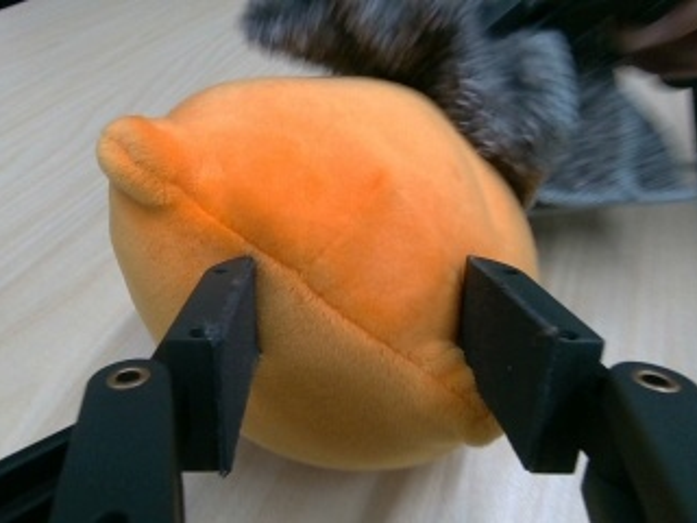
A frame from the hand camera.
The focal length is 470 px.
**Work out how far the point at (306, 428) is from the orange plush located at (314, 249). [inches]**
Best guess: 1.6 inches.

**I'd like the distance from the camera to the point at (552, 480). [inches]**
6.3 inches.

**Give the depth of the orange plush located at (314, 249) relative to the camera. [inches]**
Approximately 4.4 inches.

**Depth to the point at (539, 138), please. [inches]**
Approximately 5.7 inches.

